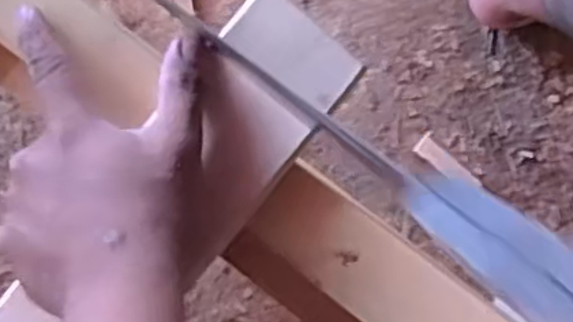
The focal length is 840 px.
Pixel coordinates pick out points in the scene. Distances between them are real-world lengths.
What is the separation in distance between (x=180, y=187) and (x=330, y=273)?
100mm

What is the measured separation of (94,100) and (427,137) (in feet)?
1.494

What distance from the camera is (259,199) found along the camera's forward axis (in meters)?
0.461

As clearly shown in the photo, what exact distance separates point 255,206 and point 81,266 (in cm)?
9.6

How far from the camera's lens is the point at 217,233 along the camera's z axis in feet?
1.490

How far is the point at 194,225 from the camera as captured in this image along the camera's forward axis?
0.436 m

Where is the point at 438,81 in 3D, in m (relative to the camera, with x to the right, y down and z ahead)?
(0.159, -0.083, 0.863)

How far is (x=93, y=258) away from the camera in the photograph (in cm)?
41.5

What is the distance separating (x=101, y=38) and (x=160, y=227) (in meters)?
0.135

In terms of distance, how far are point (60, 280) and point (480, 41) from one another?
560 mm

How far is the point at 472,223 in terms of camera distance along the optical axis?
0.259m

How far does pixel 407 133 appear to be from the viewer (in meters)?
0.857

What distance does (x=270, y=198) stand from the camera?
1.517ft

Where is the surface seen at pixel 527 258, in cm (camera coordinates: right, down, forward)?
(7.0, 2.8, 24.5)

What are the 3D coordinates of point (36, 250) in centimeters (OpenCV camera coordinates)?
(-12.5, 4.4, 43.7)

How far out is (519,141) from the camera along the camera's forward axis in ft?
2.805

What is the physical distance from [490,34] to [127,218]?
1.796ft

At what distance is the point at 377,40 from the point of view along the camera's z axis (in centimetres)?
87.0
